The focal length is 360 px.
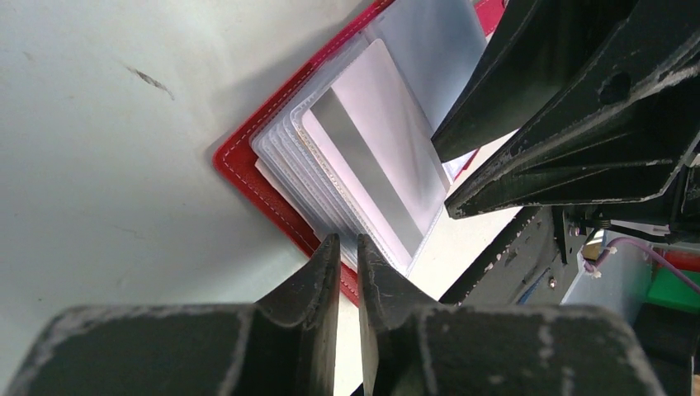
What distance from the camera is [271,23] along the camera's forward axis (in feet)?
0.440

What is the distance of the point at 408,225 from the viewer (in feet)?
0.534

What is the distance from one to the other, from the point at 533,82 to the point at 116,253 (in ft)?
0.562

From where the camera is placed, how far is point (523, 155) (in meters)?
0.126

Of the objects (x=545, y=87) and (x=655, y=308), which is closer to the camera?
(x=545, y=87)

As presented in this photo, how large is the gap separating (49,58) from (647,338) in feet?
2.665

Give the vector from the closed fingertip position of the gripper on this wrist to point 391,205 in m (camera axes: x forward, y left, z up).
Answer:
(0.004, -0.019, 0.015)

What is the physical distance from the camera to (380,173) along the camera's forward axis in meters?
0.148

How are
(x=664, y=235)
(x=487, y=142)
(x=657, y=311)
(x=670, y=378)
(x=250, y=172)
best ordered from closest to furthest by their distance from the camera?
1. (x=250, y=172)
2. (x=487, y=142)
3. (x=664, y=235)
4. (x=670, y=378)
5. (x=657, y=311)

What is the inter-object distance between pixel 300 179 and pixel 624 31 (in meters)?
0.108

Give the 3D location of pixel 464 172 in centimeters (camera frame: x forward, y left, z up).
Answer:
(22.8, -7.2, 1.8)

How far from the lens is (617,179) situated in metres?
0.140

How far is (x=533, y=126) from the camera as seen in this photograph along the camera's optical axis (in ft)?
0.403

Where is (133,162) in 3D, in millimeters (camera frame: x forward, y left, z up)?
(110, 68, 12)

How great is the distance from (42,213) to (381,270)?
0.313 feet

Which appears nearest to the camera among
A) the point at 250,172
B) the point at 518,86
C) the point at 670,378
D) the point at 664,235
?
the point at 250,172

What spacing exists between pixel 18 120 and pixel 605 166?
18.3 cm

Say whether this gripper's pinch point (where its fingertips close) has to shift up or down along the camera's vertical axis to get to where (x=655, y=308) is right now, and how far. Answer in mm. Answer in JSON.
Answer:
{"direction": "down", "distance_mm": 178}

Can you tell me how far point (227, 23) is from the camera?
124 millimetres

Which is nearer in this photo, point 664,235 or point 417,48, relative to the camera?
point 417,48

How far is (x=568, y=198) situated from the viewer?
14.6 centimetres

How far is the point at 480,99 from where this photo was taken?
155 millimetres

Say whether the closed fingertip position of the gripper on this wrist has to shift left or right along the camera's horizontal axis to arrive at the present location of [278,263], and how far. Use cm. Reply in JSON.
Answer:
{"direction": "left", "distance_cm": 2.9}

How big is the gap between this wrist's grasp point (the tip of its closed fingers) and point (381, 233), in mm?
15

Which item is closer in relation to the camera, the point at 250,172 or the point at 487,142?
the point at 250,172

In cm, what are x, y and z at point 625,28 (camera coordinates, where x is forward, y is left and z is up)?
(9.7, -7.5, 4.7)

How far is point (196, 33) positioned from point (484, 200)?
0.126m
